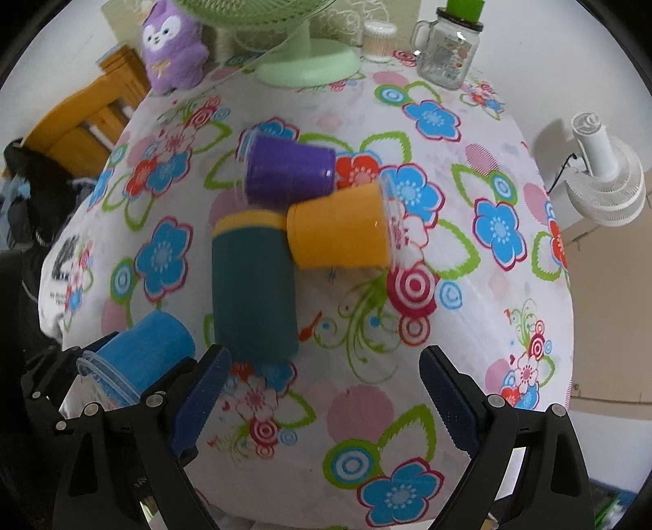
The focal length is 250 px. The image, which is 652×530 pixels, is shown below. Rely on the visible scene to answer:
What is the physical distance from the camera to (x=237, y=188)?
250mm

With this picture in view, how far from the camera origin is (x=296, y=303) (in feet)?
0.716

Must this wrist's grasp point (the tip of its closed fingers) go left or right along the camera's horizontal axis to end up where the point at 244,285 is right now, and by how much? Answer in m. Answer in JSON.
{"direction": "left", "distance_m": 0.057}

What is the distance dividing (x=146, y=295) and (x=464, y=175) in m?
0.388

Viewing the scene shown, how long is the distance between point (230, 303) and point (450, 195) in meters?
0.241

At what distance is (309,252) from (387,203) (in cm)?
6.6

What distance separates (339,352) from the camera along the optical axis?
0.678 ft

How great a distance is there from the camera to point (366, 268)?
0.223m

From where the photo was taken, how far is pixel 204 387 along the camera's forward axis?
86 mm

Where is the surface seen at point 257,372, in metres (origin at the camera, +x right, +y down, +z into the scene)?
(-0.059, 0.082, 0.206)

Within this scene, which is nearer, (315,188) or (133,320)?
(315,188)

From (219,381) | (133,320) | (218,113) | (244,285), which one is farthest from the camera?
(218,113)

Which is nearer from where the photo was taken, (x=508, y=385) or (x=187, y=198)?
(x=508, y=385)

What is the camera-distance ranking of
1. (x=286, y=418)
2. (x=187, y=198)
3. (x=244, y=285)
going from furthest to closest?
1. (x=187, y=198)
2. (x=286, y=418)
3. (x=244, y=285)

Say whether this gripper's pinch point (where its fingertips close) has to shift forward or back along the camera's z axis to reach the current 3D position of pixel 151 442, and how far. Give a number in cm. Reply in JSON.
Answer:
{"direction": "back", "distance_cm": 8.1}

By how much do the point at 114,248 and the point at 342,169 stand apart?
11.99 inches

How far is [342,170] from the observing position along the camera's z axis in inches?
9.79

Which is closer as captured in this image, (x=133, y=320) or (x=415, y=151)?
(x=133, y=320)

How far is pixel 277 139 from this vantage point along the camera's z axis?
0.618ft

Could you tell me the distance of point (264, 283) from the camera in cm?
17.1

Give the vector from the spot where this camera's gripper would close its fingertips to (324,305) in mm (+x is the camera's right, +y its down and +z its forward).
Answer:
(0, -14, 88)

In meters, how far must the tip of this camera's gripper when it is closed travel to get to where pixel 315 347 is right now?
0.083

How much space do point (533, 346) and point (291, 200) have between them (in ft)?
0.957

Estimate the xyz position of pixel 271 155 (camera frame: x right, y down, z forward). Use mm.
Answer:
(-42, -99, 181)

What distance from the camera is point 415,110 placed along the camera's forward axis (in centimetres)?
27.2

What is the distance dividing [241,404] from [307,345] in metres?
0.084

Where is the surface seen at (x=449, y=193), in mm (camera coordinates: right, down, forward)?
(137, -94, 239)
